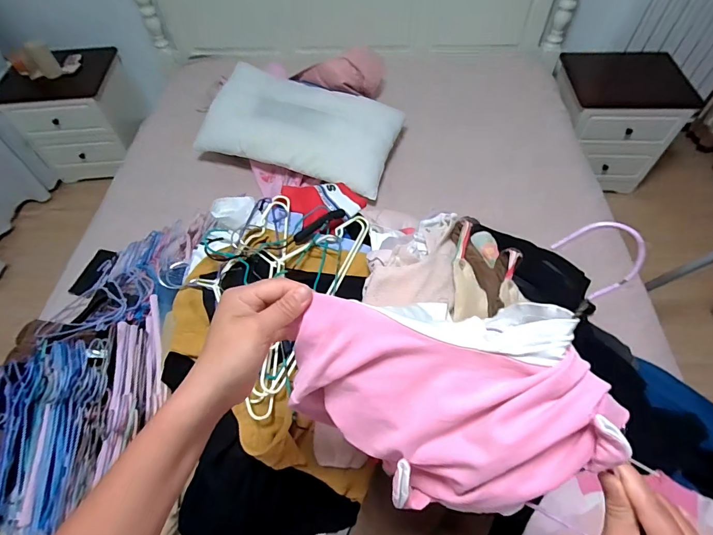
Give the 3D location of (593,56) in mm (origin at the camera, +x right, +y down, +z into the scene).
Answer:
(1081, -962, 1784)

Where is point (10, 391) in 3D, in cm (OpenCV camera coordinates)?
(-77.7, 28.0, 87.8)

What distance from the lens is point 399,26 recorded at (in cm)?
200.5

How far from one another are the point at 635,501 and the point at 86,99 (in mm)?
2306

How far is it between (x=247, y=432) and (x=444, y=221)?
51.2cm

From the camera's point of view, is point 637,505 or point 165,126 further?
point 165,126

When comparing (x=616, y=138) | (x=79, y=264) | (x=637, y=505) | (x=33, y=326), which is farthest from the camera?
(x=616, y=138)

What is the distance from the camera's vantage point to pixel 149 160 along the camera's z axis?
1451mm

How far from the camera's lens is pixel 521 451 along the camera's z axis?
0.284 meters

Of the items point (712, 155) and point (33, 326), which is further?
point (712, 155)

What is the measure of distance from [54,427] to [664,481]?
1273mm

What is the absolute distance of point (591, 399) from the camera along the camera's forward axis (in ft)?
0.909

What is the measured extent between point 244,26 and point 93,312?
1.719 m

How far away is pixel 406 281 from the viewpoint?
668mm

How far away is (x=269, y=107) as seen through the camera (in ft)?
4.445

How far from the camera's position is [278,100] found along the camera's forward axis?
136.3cm

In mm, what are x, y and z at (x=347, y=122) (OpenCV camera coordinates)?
(-30, -513, 1381)

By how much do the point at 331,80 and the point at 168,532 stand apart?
1.466 meters

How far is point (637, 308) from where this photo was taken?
1.031 metres

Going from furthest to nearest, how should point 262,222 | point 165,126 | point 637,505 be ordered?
point 165,126 > point 262,222 > point 637,505

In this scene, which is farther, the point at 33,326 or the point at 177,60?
the point at 177,60

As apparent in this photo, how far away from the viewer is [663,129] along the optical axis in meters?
1.606

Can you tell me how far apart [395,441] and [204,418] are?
0.532 feet
